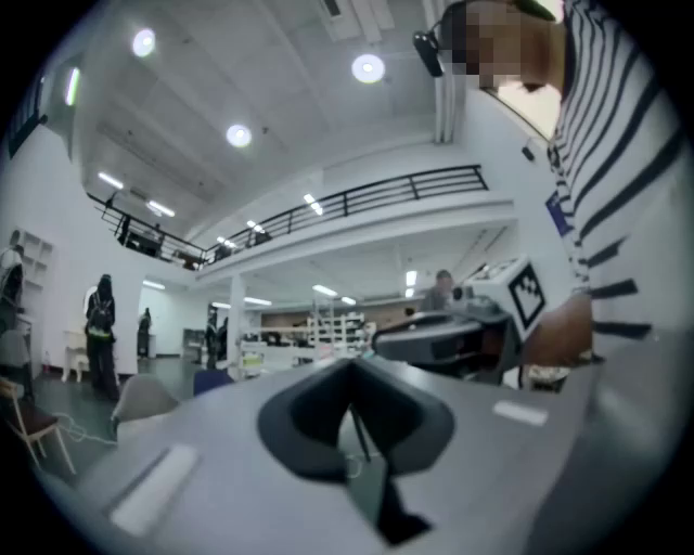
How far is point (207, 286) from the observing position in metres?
4.078

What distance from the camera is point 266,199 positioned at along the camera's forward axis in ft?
15.666

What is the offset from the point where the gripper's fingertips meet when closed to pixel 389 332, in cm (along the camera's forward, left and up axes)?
(6.9, -4.0, -1.0)

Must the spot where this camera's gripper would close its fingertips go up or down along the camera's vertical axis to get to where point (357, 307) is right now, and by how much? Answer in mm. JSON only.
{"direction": "down", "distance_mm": 1320}

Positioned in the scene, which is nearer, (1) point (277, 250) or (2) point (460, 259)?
(1) point (277, 250)

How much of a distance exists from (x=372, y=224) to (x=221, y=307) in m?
6.297

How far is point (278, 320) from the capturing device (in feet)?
22.343

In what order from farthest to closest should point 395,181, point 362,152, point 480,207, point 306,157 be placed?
point 306,157, point 362,152, point 395,181, point 480,207

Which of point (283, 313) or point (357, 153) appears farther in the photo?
point (283, 313)

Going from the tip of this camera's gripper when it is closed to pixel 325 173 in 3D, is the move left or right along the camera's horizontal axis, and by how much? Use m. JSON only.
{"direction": "left", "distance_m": 0.570}

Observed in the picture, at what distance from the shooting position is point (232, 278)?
11.181 feet

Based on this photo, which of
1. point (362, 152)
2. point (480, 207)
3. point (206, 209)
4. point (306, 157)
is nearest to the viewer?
point (480, 207)

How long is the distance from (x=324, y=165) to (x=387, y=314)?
5.912 meters

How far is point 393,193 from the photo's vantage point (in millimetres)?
2763

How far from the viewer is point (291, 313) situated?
6.760m

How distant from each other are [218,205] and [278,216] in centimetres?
331.1

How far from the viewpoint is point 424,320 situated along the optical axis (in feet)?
0.649

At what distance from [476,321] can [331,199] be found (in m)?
3.521

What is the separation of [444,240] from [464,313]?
132.82 inches

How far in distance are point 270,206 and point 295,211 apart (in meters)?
2.348

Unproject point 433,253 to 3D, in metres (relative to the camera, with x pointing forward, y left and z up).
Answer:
(3.446, -1.936, 0.547)

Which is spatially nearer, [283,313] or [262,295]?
[262,295]

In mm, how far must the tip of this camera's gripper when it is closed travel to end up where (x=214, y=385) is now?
1431

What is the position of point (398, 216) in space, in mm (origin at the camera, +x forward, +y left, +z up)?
(2319, -763, 919)

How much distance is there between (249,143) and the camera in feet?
11.003

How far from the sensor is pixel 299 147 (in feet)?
12.624

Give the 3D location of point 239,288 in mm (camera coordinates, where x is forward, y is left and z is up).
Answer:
(3217, 2392, -259)
